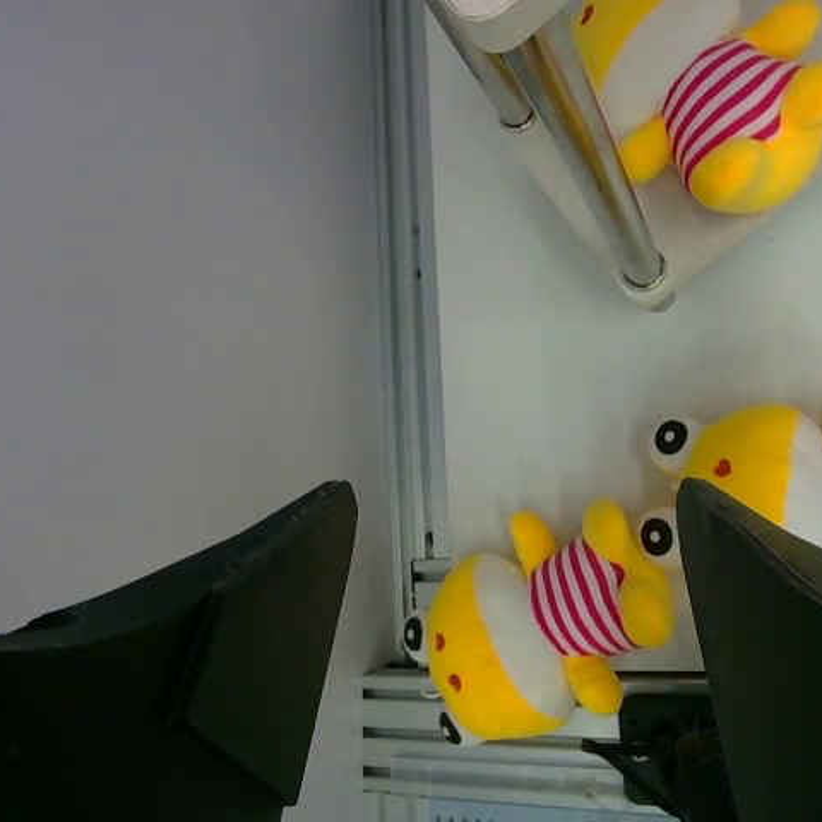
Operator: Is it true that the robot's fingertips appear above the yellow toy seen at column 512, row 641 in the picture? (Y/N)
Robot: Y
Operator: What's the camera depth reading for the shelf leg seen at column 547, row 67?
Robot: 22.6 cm
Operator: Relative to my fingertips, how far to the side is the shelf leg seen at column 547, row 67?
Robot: 1.1 cm right
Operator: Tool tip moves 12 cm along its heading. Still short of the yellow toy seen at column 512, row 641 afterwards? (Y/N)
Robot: N
